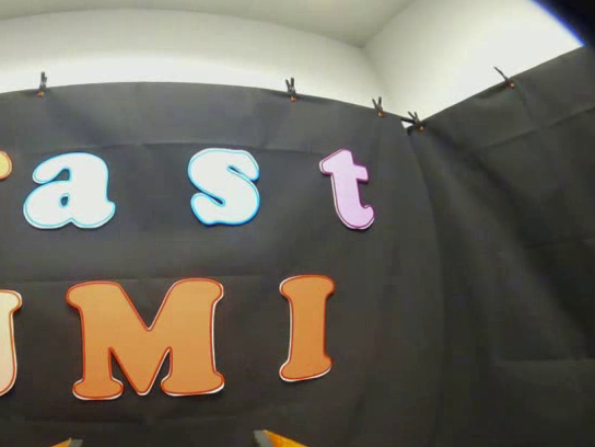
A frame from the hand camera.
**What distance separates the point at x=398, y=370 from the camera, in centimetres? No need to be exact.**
106 cm

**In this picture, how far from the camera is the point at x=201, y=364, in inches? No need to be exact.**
31 in

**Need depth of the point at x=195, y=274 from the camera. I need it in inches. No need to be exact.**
34 in

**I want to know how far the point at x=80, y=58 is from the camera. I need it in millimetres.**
1096 mm

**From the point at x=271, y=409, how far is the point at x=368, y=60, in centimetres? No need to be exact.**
199 cm

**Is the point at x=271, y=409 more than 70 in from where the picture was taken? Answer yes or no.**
No

